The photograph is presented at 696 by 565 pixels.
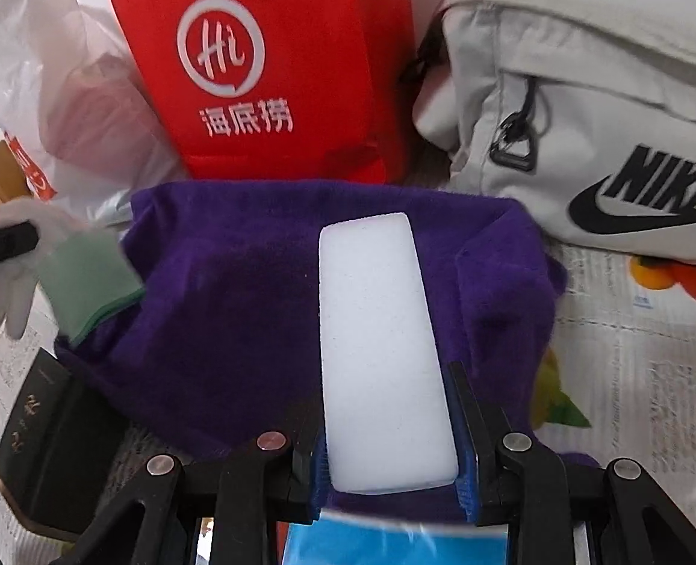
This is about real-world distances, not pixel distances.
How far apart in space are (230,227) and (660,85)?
35.3 centimetres

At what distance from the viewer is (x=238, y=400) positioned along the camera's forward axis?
22.2 centimetres

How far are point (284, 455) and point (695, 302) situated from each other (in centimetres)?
30.1

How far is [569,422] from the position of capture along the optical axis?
0.173 m

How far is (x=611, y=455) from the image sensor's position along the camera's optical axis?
15.4 centimetres

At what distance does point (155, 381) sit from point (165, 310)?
0.219ft

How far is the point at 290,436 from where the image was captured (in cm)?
7.8

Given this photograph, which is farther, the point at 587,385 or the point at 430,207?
the point at 430,207

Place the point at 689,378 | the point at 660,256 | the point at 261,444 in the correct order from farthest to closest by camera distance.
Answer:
the point at 660,256, the point at 689,378, the point at 261,444

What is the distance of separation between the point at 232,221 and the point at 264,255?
2.19 inches

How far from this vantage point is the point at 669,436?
0.476 ft

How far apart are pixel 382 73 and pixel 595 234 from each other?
192mm

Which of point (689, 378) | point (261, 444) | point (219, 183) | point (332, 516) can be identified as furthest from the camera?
point (219, 183)

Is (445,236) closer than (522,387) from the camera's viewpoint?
No

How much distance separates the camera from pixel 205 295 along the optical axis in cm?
28.2

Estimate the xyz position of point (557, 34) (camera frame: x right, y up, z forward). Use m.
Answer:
(0.120, 0.151, 0.159)

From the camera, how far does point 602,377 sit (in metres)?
0.183

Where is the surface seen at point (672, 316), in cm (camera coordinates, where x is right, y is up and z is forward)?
(23.2, -2.6, 19.0)

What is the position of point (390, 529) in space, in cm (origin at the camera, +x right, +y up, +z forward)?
(1.3, -9.2, 11.5)

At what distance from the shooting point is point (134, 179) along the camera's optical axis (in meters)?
0.342

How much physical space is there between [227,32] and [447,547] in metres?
0.321

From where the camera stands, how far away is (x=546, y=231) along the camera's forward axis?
241mm

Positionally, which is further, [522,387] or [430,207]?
[430,207]
